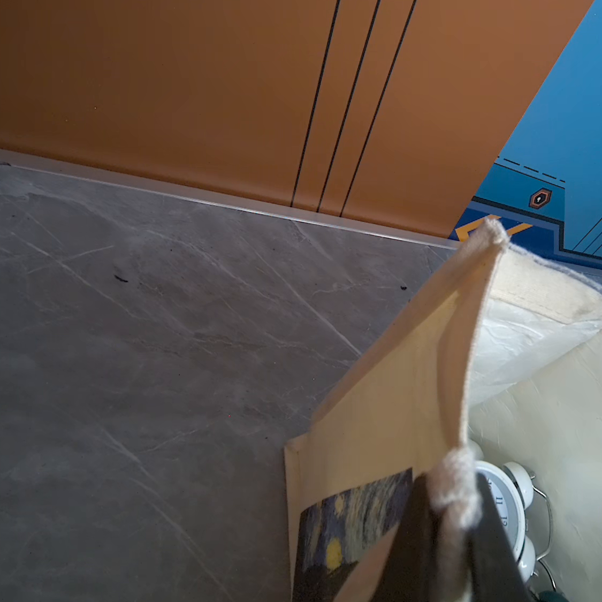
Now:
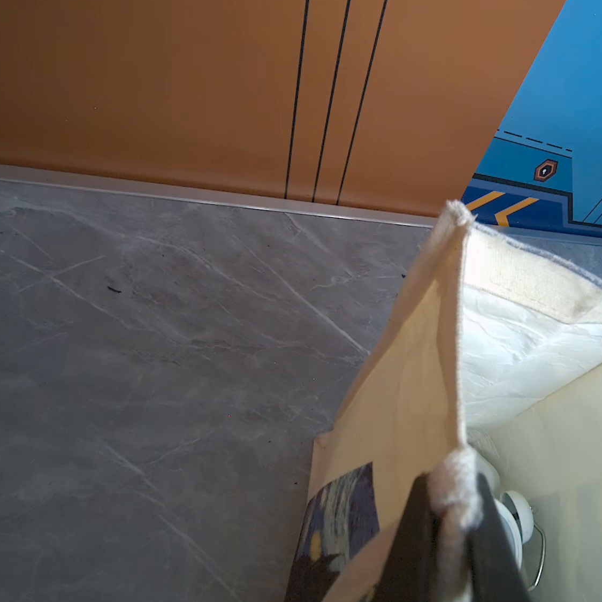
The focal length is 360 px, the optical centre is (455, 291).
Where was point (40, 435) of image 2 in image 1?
[37, 415]
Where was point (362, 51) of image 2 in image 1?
[378, 74]
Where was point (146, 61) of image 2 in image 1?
[174, 67]
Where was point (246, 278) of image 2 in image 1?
[251, 278]
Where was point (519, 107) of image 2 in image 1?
[518, 137]
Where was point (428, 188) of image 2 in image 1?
[430, 207]
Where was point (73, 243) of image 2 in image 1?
[84, 231]
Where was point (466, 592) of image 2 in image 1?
on the gripper
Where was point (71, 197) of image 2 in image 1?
[85, 188]
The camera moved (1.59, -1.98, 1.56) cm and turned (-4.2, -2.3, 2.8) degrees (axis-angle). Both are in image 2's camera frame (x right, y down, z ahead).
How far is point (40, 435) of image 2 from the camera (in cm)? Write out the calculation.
In image 1: (37, 415)
Lens distortion: small, but non-square pixels can throw off triangulation
Depth: about 26.3 cm
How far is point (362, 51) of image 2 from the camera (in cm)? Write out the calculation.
In image 1: (378, 74)
Lens distortion: small, but non-square pixels can throw off triangulation
Depth: about 39.5 cm
